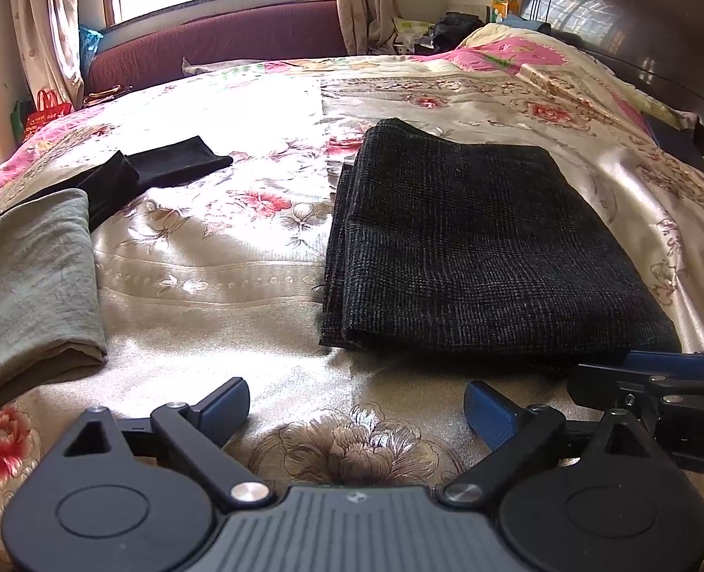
[request] Quick one: depth of pixel (x=291, y=140)? No need to be exact. Say it as you would aloud.
[reply] forty-six centimetres
[request] Which one is farther, camera-wise: pixel (x=510, y=15) or pixel (x=485, y=125)?
[reply] pixel (x=510, y=15)
[request] Which of these two is further from the camera: pixel (x=163, y=242), pixel (x=351, y=86)?
[reply] pixel (x=351, y=86)
[request] With pixel (x=382, y=135) as zero, what's the depth of pixel (x=220, y=142)? No need to be exact. Say it as you would aloud.
[reply] twenty-two centimetres
